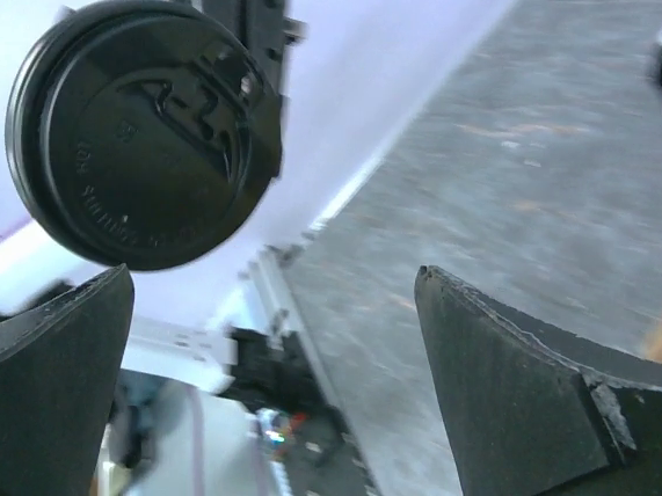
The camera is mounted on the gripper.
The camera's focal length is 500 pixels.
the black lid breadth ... 87 millimeters
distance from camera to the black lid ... 158 millimeters
